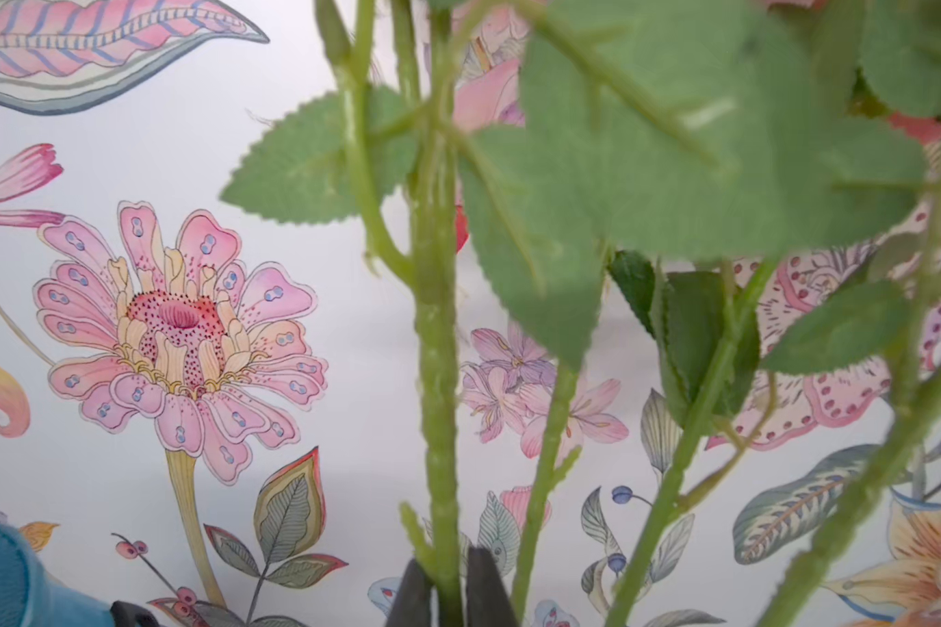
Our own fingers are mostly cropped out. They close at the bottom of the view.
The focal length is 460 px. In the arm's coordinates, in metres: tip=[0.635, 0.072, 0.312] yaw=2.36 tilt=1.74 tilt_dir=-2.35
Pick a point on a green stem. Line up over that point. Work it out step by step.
Green stem: at (744, 310)
Spot straight below the gripper: (447, 587)
Offset right in the image ≈ 0.083 m
Offset up in the image ≈ 0.048 m
Image right, in the arm's axes = (cos(yaw), sin(yaw)) = (cos(2.36), sin(2.36)) = (-0.710, 0.704)
Image up, in the arm's axes = (-sin(yaw), cos(yaw)) = (-0.704, -0.710)
Move = offset right * image right + offset up * image up = 0.083 * (-0.710, 0.704) + 0.048 * (-0.704, -0.710) = (-0.093, 0.024) m
New position = tip + move = (0.635, 0.072) + (-0.093, 0.024) = (0.542, 0.096) m
Distance to move = sqrt((-0.093)^2 + 0.024^2) = 0.096 m
Already lined up (within 0.02 m)? 0.096 >= 0.02, so no
